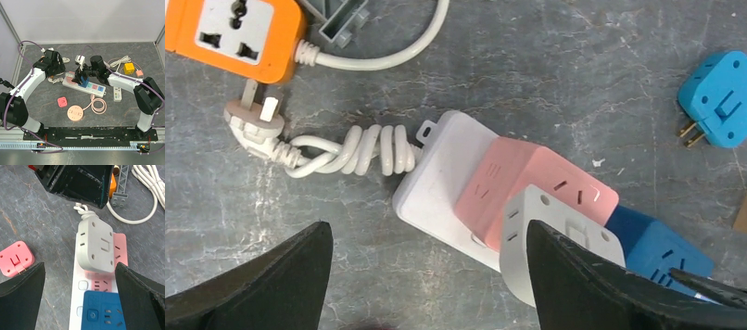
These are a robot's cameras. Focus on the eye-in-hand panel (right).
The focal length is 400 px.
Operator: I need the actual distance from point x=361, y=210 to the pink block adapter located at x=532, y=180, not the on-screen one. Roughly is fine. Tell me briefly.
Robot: roughly 13 centimetres
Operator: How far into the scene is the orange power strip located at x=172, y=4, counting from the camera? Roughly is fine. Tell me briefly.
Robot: About 20 centimetres.
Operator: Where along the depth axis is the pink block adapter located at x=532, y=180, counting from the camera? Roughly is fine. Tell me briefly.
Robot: The pink block adapter located at x=532, y=180 sits about 21 centimetres away.
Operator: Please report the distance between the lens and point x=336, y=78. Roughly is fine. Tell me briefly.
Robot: About 26 centimetres from the camera.
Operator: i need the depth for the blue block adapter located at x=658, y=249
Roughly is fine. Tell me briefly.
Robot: 23 centimetres.
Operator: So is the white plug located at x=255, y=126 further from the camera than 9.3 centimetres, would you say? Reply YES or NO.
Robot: YES.
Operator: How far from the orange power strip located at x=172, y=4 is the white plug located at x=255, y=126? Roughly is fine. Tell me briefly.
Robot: It comes to 7 centimetres.
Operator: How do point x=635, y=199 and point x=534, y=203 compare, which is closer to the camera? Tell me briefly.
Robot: Point x=534, y=203 is closer to the camera.
